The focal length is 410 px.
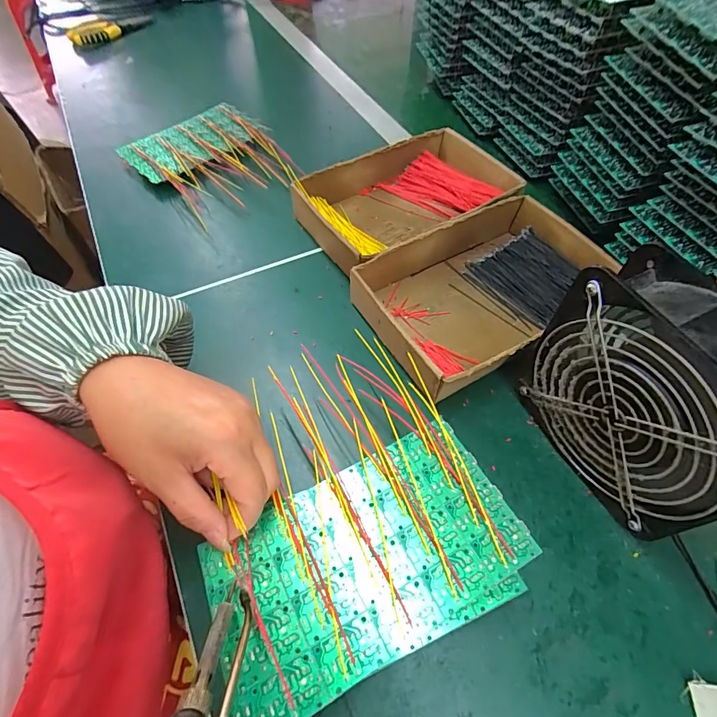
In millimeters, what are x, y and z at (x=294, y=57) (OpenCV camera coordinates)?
(-118, -551, 785)

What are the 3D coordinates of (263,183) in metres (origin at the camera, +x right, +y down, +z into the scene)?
(-0.120, -0.219, 0.534)

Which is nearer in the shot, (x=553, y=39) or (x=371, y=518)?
(x=371, y=518)

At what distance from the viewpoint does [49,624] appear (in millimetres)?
168

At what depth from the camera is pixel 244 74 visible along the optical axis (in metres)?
0.86

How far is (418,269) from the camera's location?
44.9cm

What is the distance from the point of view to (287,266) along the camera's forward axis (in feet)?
1.52

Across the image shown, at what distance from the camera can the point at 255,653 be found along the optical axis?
0.704 feet

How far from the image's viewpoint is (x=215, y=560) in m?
0.24

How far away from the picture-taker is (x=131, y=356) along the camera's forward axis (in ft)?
0.78

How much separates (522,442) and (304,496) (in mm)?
191

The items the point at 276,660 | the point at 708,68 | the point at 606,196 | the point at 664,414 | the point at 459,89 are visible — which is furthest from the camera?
the point at 459,89

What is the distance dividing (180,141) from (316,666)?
24.98 inches

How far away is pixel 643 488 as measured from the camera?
27.1cm

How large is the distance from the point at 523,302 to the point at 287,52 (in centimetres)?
70.1

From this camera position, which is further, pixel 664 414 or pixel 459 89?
pixel 459 89

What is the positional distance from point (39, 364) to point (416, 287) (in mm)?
327

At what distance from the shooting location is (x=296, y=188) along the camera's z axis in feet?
1.54

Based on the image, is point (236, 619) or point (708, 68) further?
point (708, 68)

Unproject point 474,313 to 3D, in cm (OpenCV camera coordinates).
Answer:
(11.9, -4.6, 42.6)

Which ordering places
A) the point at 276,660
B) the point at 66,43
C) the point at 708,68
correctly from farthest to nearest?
1. the point at 66,43
2. the point at 708,68
3. the point at 276,660

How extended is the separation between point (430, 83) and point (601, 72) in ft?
1.33

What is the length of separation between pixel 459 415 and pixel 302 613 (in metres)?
0.20
